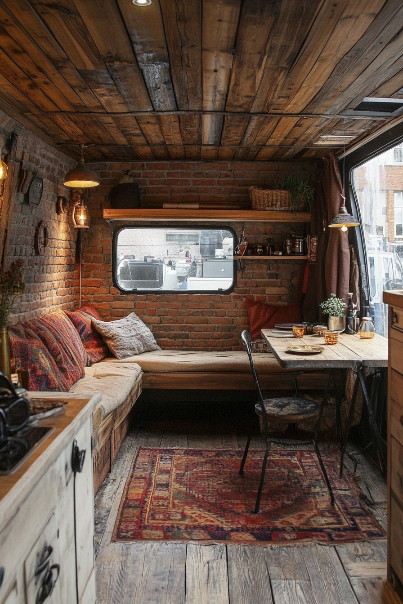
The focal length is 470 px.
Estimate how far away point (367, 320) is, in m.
3.637
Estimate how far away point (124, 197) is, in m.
4.801
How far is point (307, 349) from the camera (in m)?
3.105
